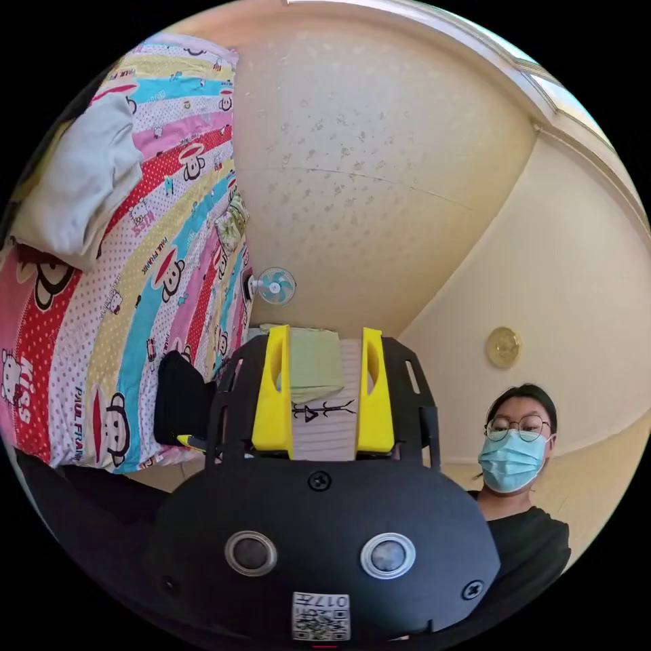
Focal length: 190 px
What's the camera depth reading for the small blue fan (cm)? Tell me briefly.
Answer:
Roughly 189 centimetres from the viewpoint.
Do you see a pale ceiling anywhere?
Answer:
Yep.
